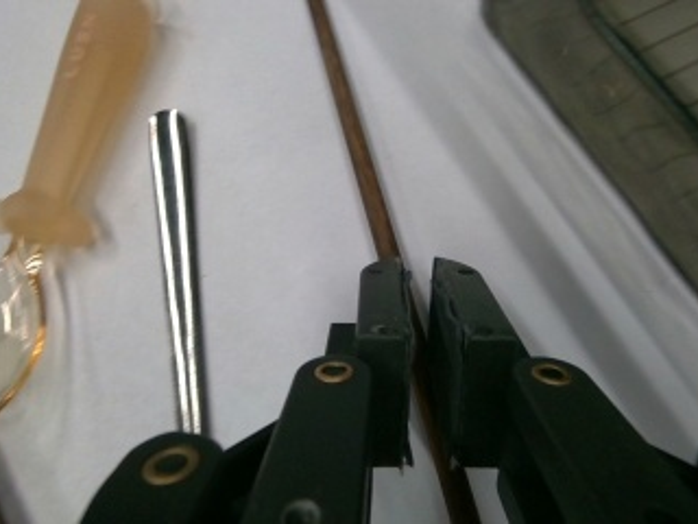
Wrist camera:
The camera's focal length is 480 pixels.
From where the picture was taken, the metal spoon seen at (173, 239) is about 12.5 cm away.
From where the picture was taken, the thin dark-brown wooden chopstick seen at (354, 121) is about 13.1 cm away.
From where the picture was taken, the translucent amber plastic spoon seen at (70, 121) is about 12.6 cm away.
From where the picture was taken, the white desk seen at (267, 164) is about 12.9 cm away.
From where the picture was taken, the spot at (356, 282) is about 11.6 cm away.
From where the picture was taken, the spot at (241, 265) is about 12.0 cm away.
